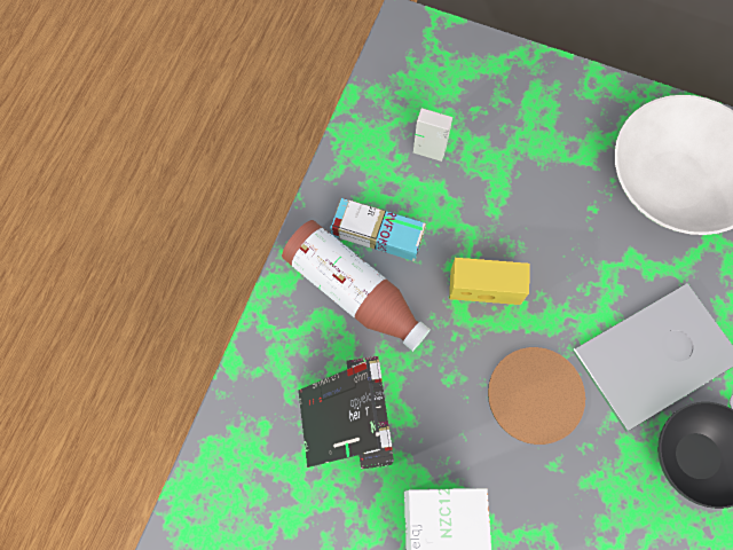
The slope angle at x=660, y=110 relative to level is 60°.
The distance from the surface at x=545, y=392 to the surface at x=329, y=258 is 27 centimeters.
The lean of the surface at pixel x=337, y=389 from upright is 33°.
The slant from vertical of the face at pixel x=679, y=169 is 90°.
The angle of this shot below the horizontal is 73°.
